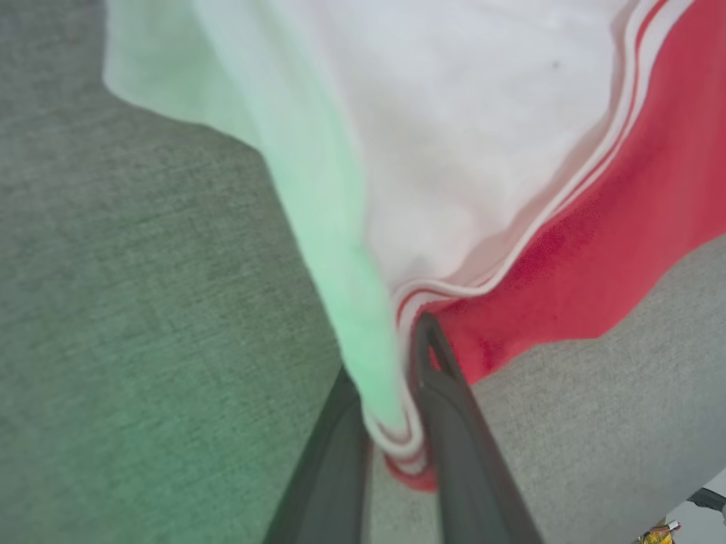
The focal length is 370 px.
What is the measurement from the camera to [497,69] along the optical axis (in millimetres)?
91

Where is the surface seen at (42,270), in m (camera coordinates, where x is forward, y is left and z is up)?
(0.086, 0.069, 0.000)

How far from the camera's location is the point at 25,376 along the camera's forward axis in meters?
0.09

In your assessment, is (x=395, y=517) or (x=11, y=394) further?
(x=395, y=517)

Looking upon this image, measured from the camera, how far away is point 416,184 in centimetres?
9.2

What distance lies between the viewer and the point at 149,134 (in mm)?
85

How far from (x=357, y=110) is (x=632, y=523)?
0.22 metres

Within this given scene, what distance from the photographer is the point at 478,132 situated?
0.09m

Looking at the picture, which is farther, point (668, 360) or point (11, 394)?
point (668, 360)

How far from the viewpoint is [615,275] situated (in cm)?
11.4

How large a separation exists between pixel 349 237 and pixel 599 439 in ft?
0.43

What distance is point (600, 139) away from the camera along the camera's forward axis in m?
0.10

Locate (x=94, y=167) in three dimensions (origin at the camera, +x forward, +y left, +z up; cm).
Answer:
(8.4, 5.8, 2.3)

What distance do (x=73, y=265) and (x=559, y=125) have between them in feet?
0.42

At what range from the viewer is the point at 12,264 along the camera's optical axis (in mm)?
85

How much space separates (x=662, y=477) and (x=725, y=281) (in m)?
0.10

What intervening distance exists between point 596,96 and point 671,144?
0.04m

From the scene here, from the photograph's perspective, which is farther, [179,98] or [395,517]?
[395,517]

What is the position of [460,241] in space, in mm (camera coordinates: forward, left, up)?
(99, -27, 9)

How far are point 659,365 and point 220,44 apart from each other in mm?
183

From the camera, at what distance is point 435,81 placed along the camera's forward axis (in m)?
0.09
